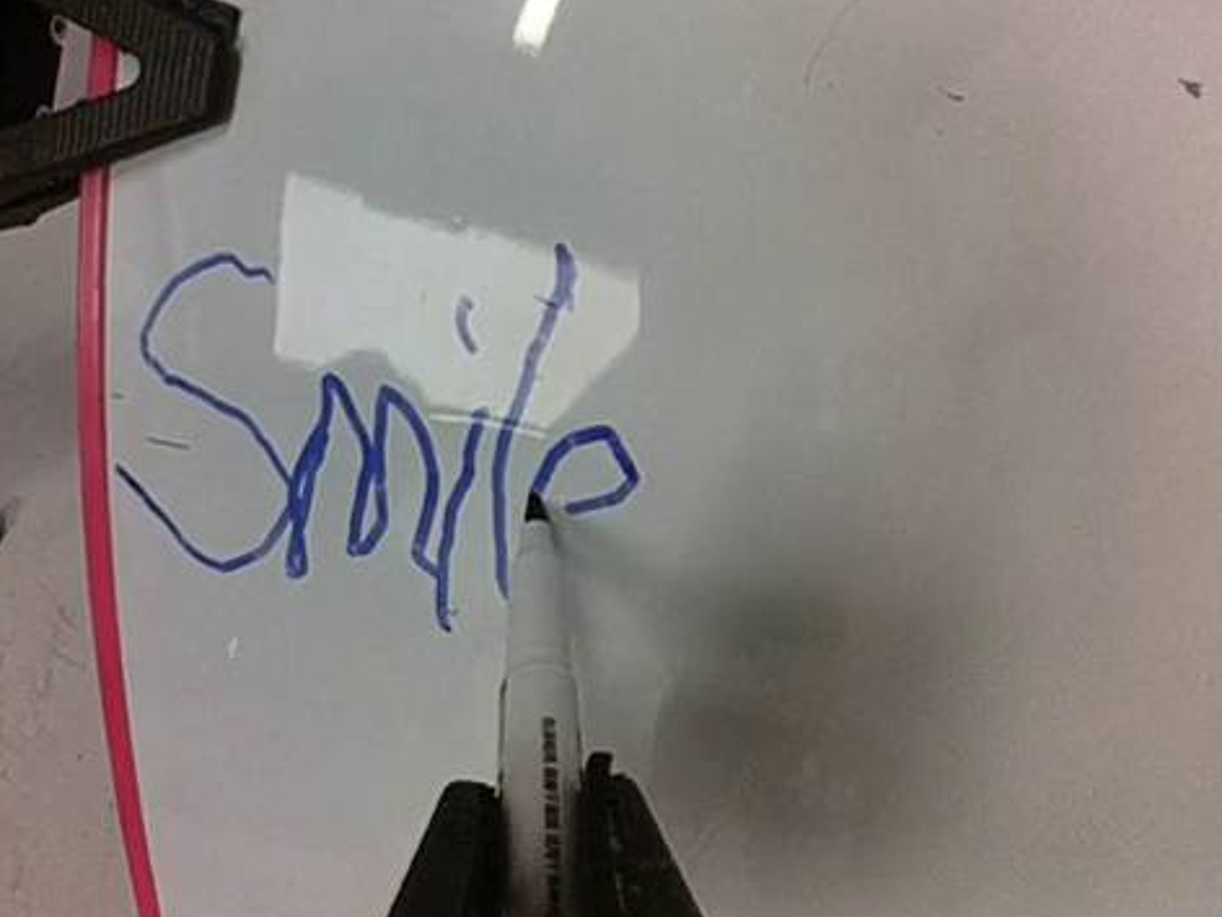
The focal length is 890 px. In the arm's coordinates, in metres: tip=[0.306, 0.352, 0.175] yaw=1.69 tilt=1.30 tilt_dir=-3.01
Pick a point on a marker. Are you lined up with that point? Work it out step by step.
Marker: pixel (537, 654)
Where the gripper would land if lowered vertically: (554, 817)
Gap right in the image ≈ -0.002 m
Gap up in the image ≈ 0.022 m
Image right, in the arm's axes = (cos(yaw), sin(yaw)) = (cos(1.69), sin(1.69)) = (-0.119, 0.993)
Image up, in the arm's axes = (-sin(yaw), cos(yaw)) = (-0.993, -0.119)
Move = gap right · image right + gap up · image up = -0.002 · (-0.119, 0.993) + 0.022 · (-0.993, -0.119) = (-0.022, -0.005) m
Target = tip + move = (0.306, 0.352) + (-0.022, -0.005) = (0.284, 0.347) m
Distance to move = √((-0.022)² + (-0.005)²) = 0.023 m
Lined up (within 0.02 m)? 0.023 ≥ 0.02, so no
